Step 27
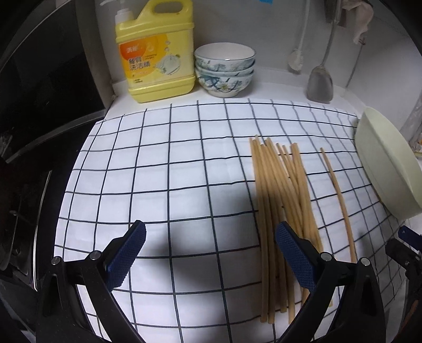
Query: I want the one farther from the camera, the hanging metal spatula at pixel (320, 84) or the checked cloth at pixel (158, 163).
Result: the hanging metal spatula
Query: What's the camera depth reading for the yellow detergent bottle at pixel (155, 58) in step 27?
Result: 215 millimeters
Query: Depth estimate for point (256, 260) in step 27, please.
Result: 143 millimeters
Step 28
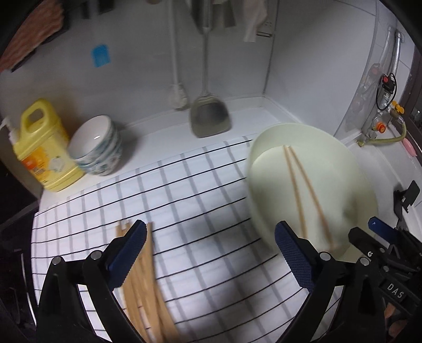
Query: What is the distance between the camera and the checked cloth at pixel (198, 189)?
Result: 293 millimeters
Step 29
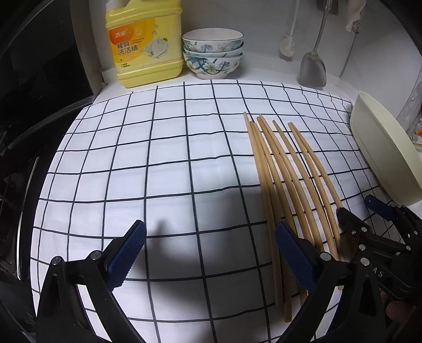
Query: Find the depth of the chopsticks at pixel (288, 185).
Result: 160 millimeters
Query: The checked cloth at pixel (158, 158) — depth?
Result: 174 millimeters
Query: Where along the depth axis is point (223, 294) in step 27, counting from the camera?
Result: 124 millimeters
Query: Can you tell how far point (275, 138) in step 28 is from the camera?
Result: 311 millimeters
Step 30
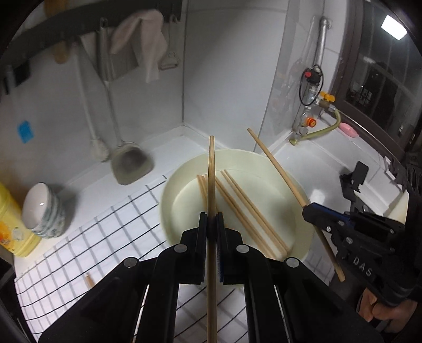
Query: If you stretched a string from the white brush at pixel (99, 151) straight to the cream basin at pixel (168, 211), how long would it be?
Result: 234 millimeters
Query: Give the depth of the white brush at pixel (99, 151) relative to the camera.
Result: 324 millimeters
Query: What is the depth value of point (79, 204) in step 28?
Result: 254 millimeters
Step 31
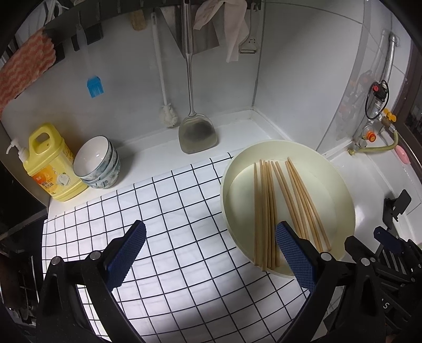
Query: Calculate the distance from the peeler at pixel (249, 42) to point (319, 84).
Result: 179 millimeters
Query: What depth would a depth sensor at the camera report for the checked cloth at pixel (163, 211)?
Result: 323 millimeters
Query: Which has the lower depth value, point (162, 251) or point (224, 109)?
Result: point (162, 251)
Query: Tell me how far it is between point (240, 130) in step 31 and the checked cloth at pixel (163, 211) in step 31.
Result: 329 millimeters
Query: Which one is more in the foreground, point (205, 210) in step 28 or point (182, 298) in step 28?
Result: point (182, 298) in step 28
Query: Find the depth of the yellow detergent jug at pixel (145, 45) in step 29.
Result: 198 millimeters
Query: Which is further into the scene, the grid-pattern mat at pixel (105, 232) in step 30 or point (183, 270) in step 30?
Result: the grid-pattern mat at pixel (105, 232) in step 30
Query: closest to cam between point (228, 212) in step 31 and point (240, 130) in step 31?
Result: point (228, 212) in step 31
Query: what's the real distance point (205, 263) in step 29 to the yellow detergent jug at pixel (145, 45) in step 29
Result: 332 millimeters
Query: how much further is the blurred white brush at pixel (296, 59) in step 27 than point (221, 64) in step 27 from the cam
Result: 74 millimeters
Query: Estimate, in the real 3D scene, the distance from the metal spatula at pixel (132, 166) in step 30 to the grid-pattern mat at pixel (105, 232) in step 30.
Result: 162 millimeters
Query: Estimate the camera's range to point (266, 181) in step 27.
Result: 193 millimeters
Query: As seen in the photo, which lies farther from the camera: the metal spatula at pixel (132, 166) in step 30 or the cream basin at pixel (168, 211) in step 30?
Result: the metal spatula
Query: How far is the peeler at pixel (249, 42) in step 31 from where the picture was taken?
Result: 264 millimeters
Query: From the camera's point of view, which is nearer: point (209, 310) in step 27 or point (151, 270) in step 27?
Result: point (209, 310) in step 27
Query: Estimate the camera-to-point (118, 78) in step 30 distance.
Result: 270 millimeters
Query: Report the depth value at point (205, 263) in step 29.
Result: 119 millimeters
